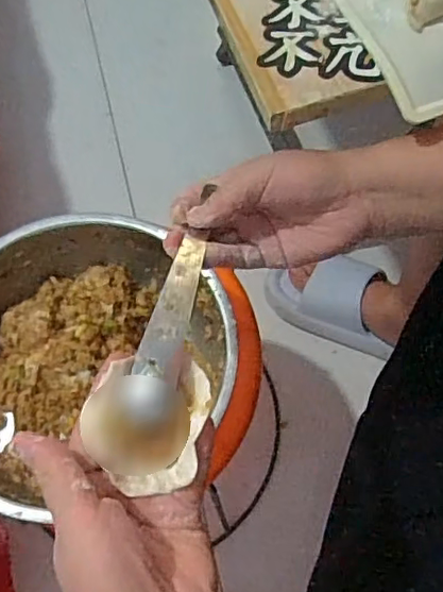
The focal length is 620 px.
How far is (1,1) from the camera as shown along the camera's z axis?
1073mm

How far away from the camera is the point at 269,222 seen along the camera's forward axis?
1.299 feet

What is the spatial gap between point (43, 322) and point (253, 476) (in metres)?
0.392

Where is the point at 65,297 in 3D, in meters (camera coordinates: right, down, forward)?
(-0.128, 0.001, 0.514)

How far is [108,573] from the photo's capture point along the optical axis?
26.6 cm

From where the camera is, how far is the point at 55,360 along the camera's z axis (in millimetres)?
487

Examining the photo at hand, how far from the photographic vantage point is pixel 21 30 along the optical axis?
42.27 inches

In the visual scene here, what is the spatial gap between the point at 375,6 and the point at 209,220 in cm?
16.9

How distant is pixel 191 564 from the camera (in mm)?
293

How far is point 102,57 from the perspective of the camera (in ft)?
3.606

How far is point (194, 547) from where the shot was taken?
0.303 metres

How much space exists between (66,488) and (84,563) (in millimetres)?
33

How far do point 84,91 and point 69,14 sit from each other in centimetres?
13.3

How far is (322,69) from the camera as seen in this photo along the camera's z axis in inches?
14.12

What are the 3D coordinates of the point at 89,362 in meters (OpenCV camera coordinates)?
(-0.102, 0.052, 0.485)

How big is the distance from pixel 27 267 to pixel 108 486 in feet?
0.854

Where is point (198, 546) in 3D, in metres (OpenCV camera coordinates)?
(-0.011, 0.123, 0.304)
